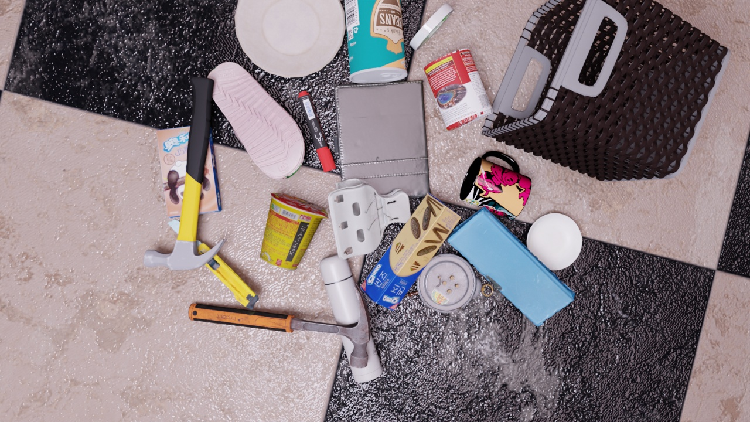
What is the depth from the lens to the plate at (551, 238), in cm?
99.0
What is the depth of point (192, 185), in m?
0.882
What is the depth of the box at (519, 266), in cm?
95.7
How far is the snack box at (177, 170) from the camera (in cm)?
92.6
